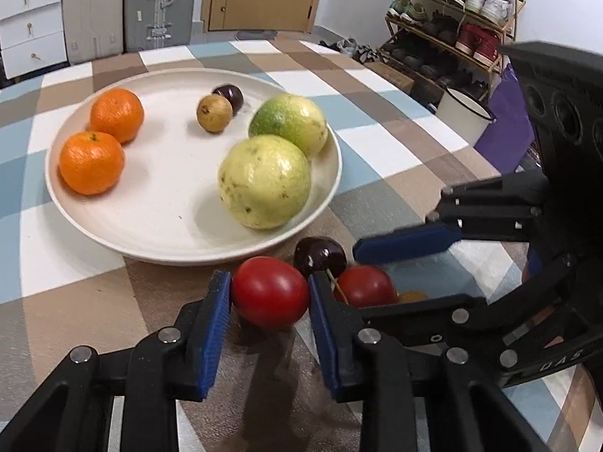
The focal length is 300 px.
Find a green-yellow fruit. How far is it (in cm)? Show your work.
Pixel: (292, 117)
Edges: (258, 109), (328, 135)
Span in the image = √((328 − 258)² + (135 − 109)²) = 75 px
True span ≈ 5.5 cm
Distance from the camera = focal length × true span / span in the image = 300 × 5.5 / 75 = 22.0 cm
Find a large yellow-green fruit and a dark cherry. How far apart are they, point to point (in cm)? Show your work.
Large yellow-green fruit: at (265, 176), depth ≈ 15.7 cm
Dark cherry: at (316, 253), depth ≈ 16.1 cm
Difference in the image plane ≈ 5.0 cm
Depth difference = 16.1 − 15.7 = 0.4 cm
Distance = √(difference in the image plane² + depth difference²) = √(5.0² + 0.4²) = 5.0 cm
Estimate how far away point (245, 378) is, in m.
0.132
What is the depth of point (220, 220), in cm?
19.4
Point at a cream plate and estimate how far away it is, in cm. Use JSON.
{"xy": [165, 213], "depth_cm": 18.9}
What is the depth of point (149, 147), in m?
0.228
